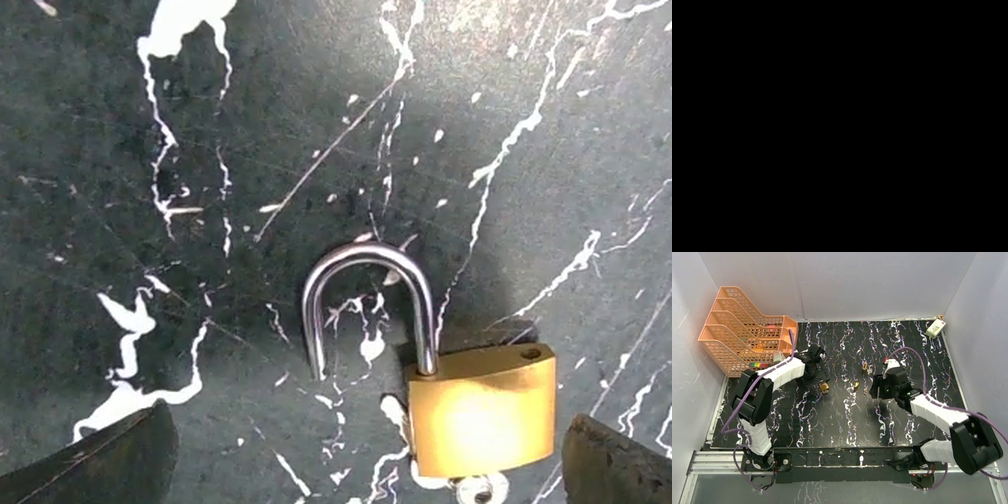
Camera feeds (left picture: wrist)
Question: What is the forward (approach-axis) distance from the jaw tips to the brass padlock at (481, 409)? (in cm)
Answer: roughly 0.9 centimetres

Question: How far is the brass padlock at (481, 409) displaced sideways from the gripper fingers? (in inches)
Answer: 1.1 inches right

